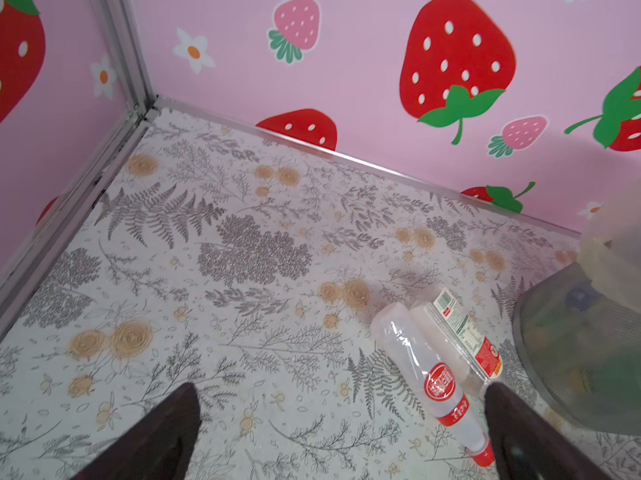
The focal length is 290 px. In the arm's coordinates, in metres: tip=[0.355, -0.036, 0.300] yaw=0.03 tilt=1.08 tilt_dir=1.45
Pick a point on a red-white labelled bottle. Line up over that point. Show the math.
Red-white labelled bottle: at (428, 375)
Spot straight below the gripper: (270, 433)
Error right in the picture ≈ 0.175 m
Error up in the picture ≈ 0.053 m
Picture right, in the arm's axes = (cos(yaw), sin(yaw)) = (cos(0.03), sin(0.03)) = (1.000, 0.030)
Picture up, in the arm's axes = (-sin(yaw), cos(yaw)) = (-0.030, 1.000)
Move = error right × picture right + error up × picture up = 0.175 × (1.000, 0.030) + 0.053 × (-0.030, 1.000) = (0.173, 0.058) m
Target = tip + move = (0.355, -0.036) + (0.173, 0.058) = (0.528, 0.022) m
Distance to move = √(0.173² + 0.058²) = 0.182 m
Lined up to begin with (within 0.02 m)? 0.182 ≥ 0.02, so no
